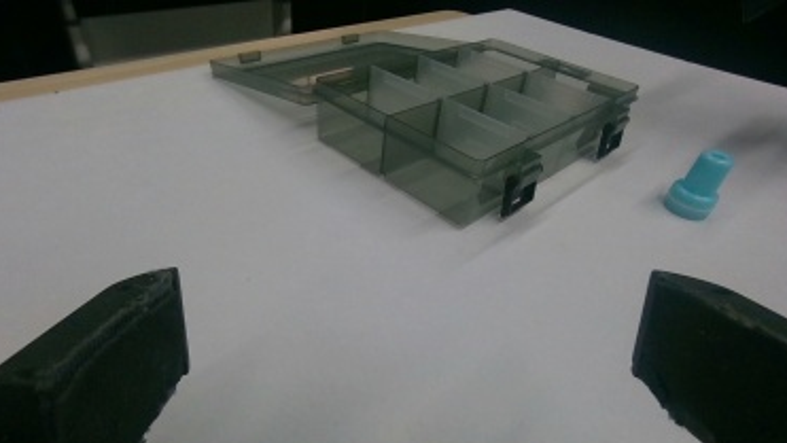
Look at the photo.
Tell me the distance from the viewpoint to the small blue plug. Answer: 27.2 centimeters
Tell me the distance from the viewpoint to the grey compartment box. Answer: 27.4 centimeters
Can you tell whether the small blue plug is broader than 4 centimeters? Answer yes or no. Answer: no
